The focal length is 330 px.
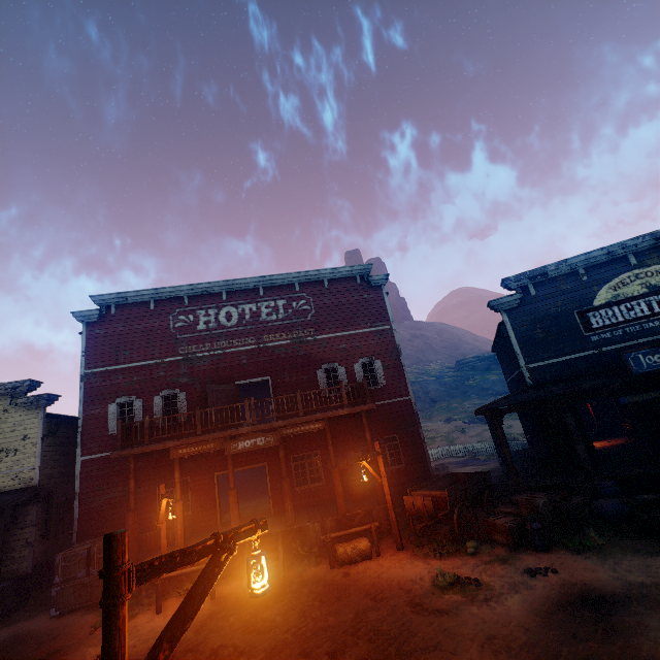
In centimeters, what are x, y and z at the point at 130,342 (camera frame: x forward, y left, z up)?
(1672, 1011, -65)

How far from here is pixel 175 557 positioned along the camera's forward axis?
3.18 metres

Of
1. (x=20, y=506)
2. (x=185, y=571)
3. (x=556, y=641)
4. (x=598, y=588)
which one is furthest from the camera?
(x=20, y=506)

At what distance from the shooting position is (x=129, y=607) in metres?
10.4

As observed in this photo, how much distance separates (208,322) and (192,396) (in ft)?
12.8

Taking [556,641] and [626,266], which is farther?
[626,266]

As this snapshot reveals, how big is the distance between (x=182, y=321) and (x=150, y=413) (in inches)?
188

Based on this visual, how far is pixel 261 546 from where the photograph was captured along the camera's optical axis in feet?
40.0

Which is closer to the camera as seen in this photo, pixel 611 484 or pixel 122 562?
pixel 122 562

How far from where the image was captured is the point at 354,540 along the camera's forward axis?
35.6 ft

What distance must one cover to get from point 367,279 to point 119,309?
13.5 metres

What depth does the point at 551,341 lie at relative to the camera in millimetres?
13625

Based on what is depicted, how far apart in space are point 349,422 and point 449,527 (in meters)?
6.28

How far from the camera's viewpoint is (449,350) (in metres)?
79.7

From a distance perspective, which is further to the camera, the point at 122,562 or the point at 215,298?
the point at 215,298

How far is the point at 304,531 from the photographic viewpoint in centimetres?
1227

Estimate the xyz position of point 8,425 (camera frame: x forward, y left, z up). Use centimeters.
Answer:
(1483, 1443, -429)

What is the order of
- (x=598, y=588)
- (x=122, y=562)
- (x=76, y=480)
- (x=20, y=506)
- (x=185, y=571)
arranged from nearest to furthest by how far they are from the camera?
1. (x=122, y=562)
2. (x=598, y=588)
3. (x=185, y=571)
4. (x=20, y=506)
5. (x=76, y=480)

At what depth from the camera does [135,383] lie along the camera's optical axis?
16109mm

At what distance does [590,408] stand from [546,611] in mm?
16263

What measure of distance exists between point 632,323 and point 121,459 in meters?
22.1

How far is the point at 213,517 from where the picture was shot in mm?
14617

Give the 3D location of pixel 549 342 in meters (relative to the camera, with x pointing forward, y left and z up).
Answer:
(13.65, -9.06, -0.53)
